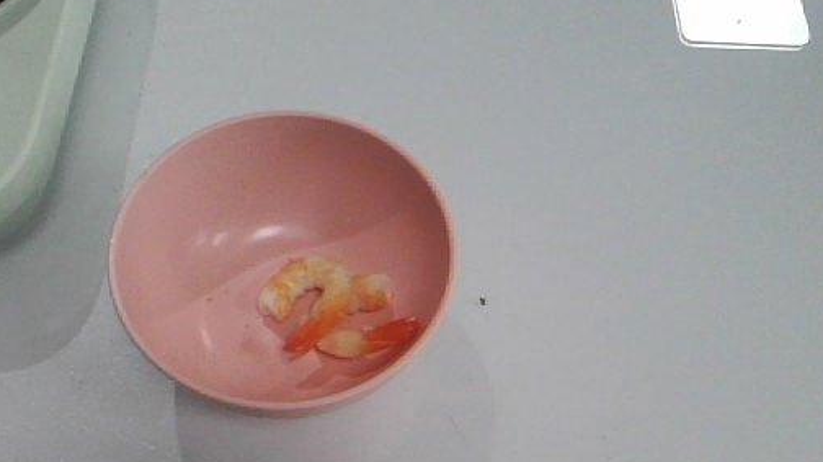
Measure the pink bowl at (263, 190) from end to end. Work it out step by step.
Real size ~ 13.2 cm
Opposite edges: (110, 263), (453, 263)
Apparent size = 453 - 110 = 343 px
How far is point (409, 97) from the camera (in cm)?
42.0
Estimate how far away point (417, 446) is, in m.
0.339
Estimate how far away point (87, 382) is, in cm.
35.4
